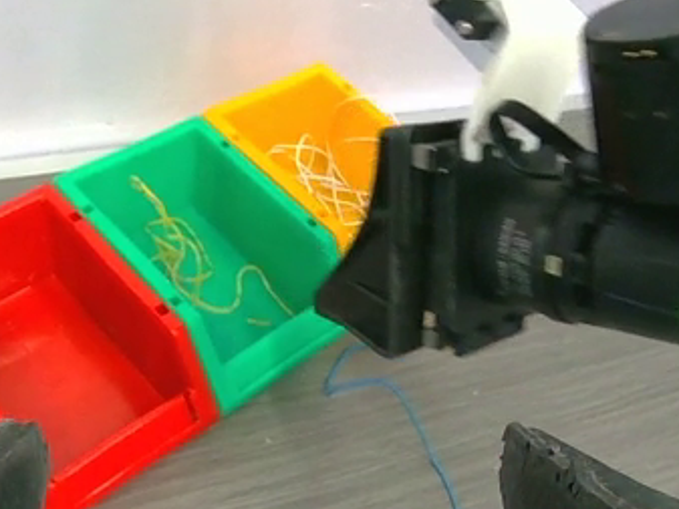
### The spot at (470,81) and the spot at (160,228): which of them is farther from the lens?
The spot at (470,81)

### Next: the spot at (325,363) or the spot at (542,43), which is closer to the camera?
The spot at (542,43)

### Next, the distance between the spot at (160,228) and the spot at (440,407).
23.6 cm

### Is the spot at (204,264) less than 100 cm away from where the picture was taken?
Yes

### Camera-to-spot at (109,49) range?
60.1 cm

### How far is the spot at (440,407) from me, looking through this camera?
54.2 cm

